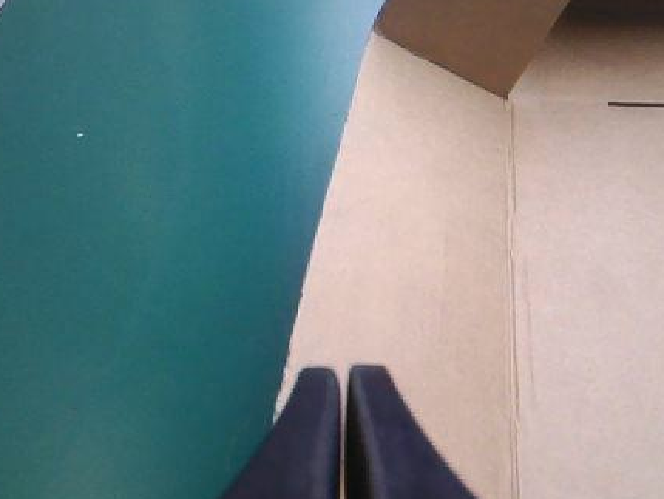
The depth of the surface at 237,85 is 22.0 in.
From the lens, the surface at 286,6 is about 25.6 in away.
Straight-line distance, the surface at 113,294 to the surface at 286,6: 13.7 in.
The direct distance between the surface at 237,85 and the surface at 345,473 works out to 19.1 in.
The camera depth at the surface at 311,451 is 3.5 in.
The distance from the camera to the surface at 113,294 is 16.0 in.
The distance of the surface at 130,405 from the surface at 167,308 is about 2.3 in.
The camera depth at the surface at 345,473 is 4.1 in.
